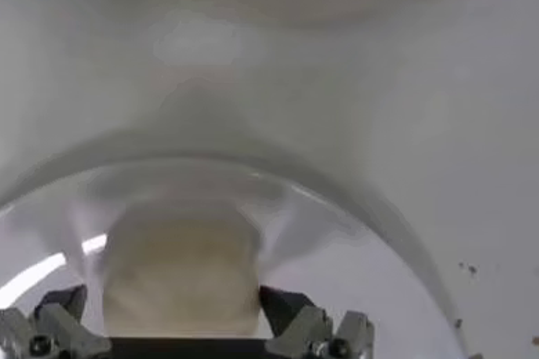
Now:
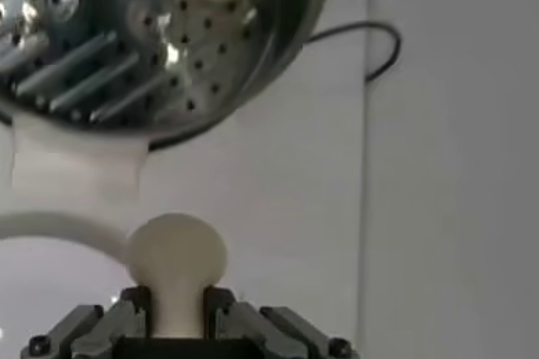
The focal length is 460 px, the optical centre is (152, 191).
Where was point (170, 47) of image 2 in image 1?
out of view
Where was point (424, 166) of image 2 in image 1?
out of view
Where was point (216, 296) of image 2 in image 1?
on the gripper
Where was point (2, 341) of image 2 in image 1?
out of view
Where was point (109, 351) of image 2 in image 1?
on the gripper
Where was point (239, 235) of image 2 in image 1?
out of view
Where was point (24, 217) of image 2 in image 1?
[144, 132]
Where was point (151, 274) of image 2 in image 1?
moved
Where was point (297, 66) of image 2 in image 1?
out of view
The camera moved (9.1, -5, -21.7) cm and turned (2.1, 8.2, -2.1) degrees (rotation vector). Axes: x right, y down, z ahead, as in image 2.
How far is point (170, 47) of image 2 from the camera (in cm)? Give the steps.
Match in image 1: out of view, so can't triangulate
Depth by eye ≈ 35.5 cm
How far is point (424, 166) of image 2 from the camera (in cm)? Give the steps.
Match in image 1: out of view, so can't triangulate
Depth by eye ≈ 54.7 cm
